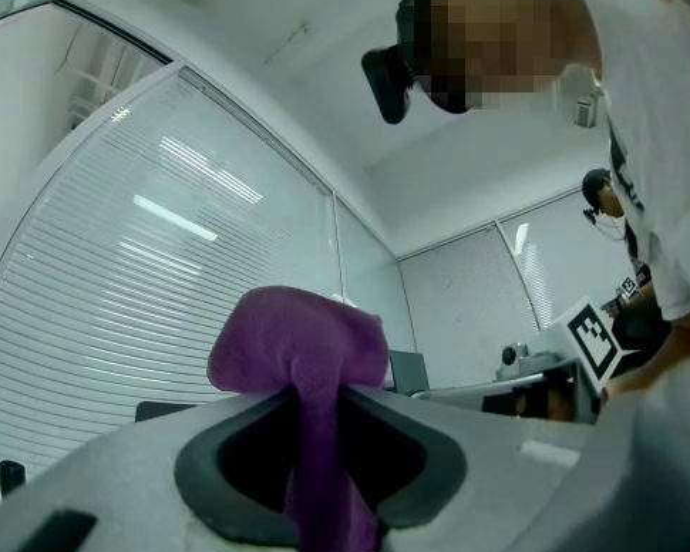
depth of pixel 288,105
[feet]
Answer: 4.8 ft
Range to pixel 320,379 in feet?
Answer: 0.3 ft
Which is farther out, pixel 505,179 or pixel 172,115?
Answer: pixel 505,179
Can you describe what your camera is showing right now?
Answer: A gripper is holding a piece of fabric in a room with glass partitions and blinds, with two people wearing headgear on the right.
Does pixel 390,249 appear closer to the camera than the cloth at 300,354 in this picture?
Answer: nope
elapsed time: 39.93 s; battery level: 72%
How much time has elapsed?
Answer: The elapsed time is 39.93 s.
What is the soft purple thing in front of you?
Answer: A purple cloth.
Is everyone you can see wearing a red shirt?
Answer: No, the person nearest to you is wearing a white shirt.
